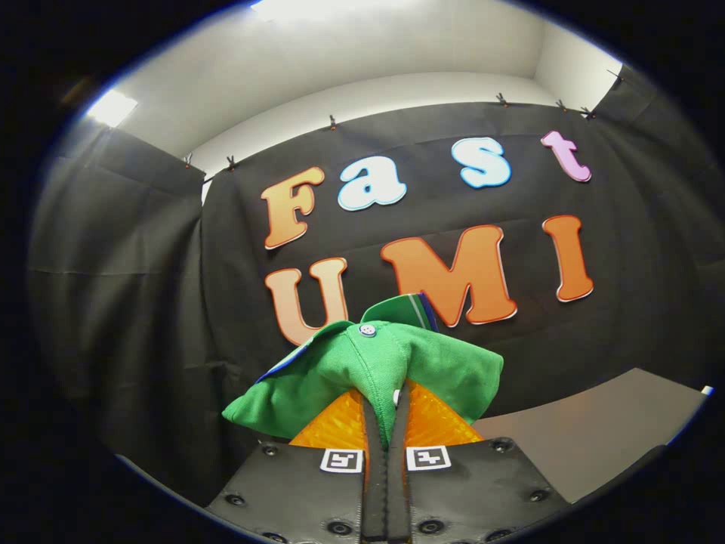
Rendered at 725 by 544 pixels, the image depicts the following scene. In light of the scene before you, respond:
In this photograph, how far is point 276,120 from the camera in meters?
1.65

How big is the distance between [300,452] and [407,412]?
0.05 meters

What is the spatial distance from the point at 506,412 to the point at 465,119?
1.25 m

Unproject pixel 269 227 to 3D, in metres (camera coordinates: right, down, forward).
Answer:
(-0.363, -0.202, 0.908)

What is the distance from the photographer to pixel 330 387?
136 mm

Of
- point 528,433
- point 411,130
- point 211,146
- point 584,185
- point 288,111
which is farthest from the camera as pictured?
point 211,146

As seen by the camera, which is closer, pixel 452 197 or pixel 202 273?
pixel 452 197

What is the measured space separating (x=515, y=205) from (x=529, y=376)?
0.60 m

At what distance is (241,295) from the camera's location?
0.88 metres

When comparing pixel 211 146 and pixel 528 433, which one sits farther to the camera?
pixel 211 146

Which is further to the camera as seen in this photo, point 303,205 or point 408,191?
point 303,205

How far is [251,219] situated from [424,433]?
106.0 cm

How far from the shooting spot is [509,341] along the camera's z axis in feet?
1.90

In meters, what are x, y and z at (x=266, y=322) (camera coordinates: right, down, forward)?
(-0.352, 0.205, 0.842)

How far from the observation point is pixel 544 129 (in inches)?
25.70

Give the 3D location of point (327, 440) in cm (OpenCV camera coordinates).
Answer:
(-1.6, 7.6, 7.6)

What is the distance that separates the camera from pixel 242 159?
3.730 ft

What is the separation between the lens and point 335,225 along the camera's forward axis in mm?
812

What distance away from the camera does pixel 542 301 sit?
0.56 m

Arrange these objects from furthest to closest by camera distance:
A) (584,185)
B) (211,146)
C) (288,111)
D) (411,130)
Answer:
1. (211,146)
2. (288,111)
3. (411,130)
4. (584,185)

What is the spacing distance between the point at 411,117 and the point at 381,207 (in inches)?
21.28

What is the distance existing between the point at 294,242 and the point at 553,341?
3.020 ft

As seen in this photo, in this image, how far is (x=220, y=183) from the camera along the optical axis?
40.99 inches
